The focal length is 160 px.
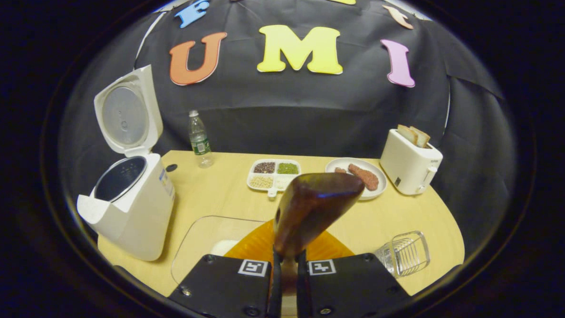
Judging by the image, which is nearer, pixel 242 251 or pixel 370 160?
pixel 242 251

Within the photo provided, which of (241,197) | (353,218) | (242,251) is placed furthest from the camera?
(241,197)

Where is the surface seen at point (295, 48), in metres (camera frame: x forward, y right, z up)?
(0.467, 0.049, 0.511)

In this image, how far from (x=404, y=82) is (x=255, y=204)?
0.874 m

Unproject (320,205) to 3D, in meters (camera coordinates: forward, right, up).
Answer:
(0.055, 0.015, -0.020)

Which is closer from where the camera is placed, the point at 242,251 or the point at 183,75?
the point at 242,251

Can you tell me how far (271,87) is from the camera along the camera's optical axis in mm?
545

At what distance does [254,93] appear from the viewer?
0.557 meters

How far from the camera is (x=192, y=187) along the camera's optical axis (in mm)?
414

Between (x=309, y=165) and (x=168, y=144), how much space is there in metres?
0.716

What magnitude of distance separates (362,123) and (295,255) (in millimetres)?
674

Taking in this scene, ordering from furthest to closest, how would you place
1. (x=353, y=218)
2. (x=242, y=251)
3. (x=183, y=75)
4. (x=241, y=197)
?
(x=183, y=75)
(x=241, y=197)
(x=353, y=218)
(x=242, y=251)

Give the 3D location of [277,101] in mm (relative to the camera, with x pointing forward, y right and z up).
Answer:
(571, -22, 261)

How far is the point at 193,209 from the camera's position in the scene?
33.3 cm

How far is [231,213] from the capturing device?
0.338 m

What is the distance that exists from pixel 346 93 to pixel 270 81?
1.036 ft

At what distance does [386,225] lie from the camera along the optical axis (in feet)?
0.904

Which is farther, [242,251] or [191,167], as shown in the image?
[191,167]

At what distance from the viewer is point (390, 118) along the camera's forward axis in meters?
0.577

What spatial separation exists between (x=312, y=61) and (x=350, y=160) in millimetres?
476

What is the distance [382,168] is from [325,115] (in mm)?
334

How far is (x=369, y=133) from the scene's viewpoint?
2.042 feet

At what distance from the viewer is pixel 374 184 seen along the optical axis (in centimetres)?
40.6
